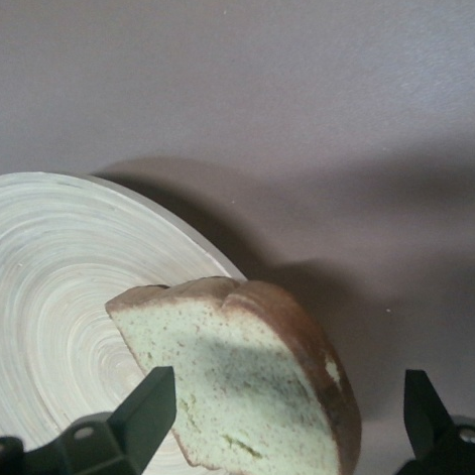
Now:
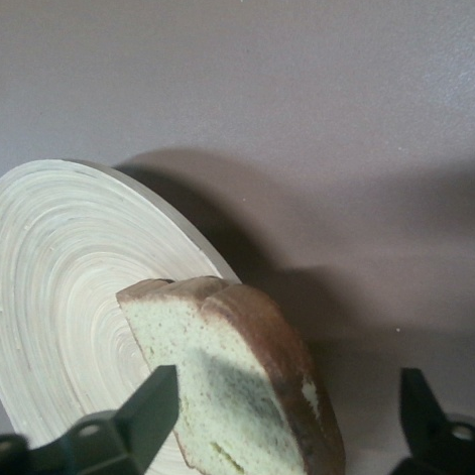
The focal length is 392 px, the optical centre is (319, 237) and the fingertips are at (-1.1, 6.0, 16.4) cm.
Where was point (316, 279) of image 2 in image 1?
[308, 273]
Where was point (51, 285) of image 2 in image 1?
[19, 303]
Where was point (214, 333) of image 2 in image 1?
[235, 327]
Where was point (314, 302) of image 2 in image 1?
[307, 293]
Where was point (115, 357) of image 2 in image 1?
[97, 370]
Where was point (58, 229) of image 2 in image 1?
[29, 244]
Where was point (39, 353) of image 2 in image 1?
[6, 377]
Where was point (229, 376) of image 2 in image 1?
[252, 365]
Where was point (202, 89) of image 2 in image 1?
[184, 97]
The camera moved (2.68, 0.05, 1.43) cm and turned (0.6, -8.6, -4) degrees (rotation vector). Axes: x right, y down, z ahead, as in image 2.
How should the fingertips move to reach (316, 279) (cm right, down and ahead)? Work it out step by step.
Match in image 1: (308, 273)
Lens distortion: small
With the camera's turn undone = (308, 273) rotated by (-0.6, 8.6, 4) degrees = (364, 279)
Shift in x = 364 - 316 = 48 px
Pixels from centre = 364 - 319 = 45 px
Depth = (focal length * move right - pixels from centre * move ahead) / shift = (392 * 2.68 - 45 * 1.43) / 48 = (1050.56 - 64.35) / 48 = 986.21 / 48 = 20.5 cm
Right of the camera = (x - centre x) * depth / focal length = (316 - 319) * 20.5 / 392 = -0.2 cm
Down from the camera = (y - centre y) * depth / focal length = (279 - 237) * 20.5 / 392 = 2.2 cm
Offset = (right, down, depth) - fingertips = (-0.2, 2.2, 20.5) - (-1.1, 6.0, 16.4) = (0.9, -3.8, 4.1) cm
Between the fingers? no
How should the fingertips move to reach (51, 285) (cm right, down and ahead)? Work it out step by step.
Match in image 1: (19, 303)
Lens distortion: small
With the camera's turn undone = (19, 303) rotated by (-0.6, 8.6, 4) degrees = (99, 284)
Shift in x = 99 - 51 = 48 px
Pixels from centre = 99 - 319 = -220 px
Depth = (focal length * move right - pixels from centre * move ahead) / shift = (392 * 2.68 - (-220) * 1.43) / 48 = (1050.56 - (-314.6)) / 48 = 1365.16 / 48 = 28.4 cm
Right of the camera ≈ -19.7 cm
Down from the camera ≈ 3.5 cm
Offset = (right, down, depth) - fingertips = (-19.7, 3.5, 28.4) - (-1.1, 6.0, 16.4) = (-18.6, -2.5, 12.0) cm
Between the fingers? no
